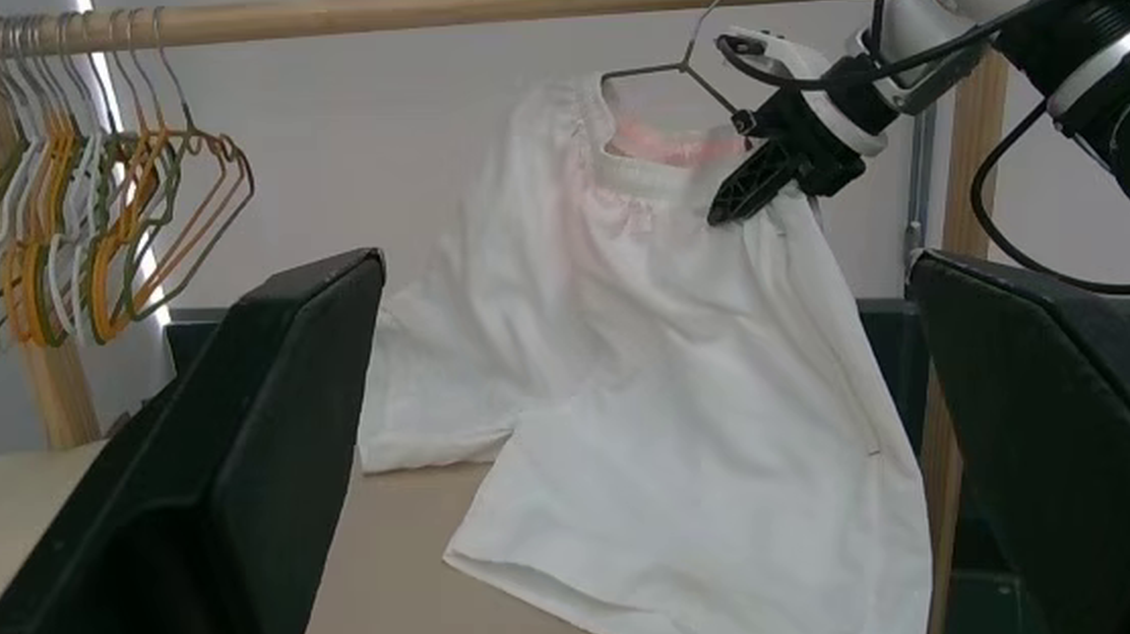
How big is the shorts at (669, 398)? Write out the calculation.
Actual size ≈ 38.2 cm
Endpoints: (425, 267), (927, 536)
Size in pixels = √((927 − 425)² + (536 − 267)²) = 570 px
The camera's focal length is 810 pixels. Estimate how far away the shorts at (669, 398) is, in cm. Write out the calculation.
Distance from the camera = focal length × actual size / size in pixels = 810 × 38.2 / 570 = 54.3 cm
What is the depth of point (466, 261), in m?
0.60
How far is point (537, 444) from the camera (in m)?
0.56
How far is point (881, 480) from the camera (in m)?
0.48
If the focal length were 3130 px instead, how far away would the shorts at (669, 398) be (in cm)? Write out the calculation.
Distance from the camera = focal length × actual size / size in pixels = 3130 × 38.2 / 570 = 209.8 cm
